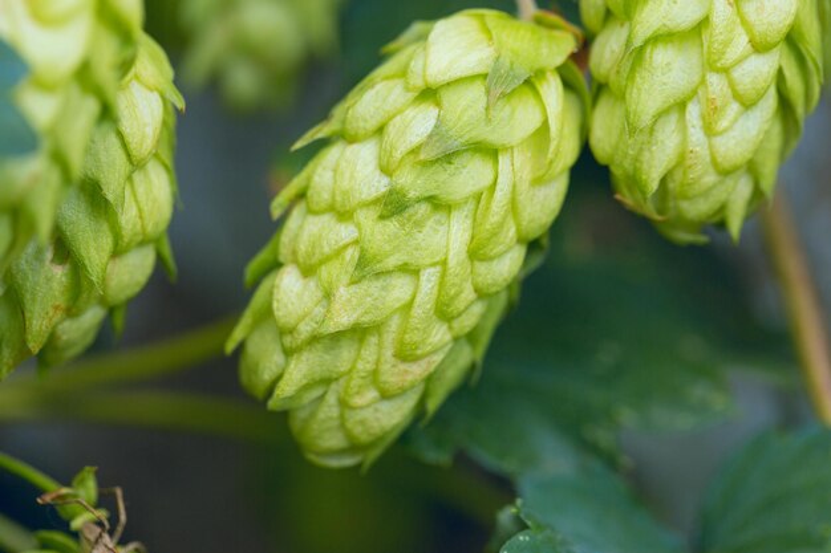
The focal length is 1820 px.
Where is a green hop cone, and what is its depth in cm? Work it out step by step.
Location: (412, 228)
Endpoints: (296, 435), (539, 17)
Size in the image = sqrt((539 - 296)**2 + (435 - 17)**2) = 484 px
True size ~ 4.2 cm
Distance = focal length * true size / size in the image = 1820 * 4.2 / 484 = 15.8 cm
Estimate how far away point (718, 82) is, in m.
0.16
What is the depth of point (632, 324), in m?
0.23
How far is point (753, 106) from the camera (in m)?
0.16
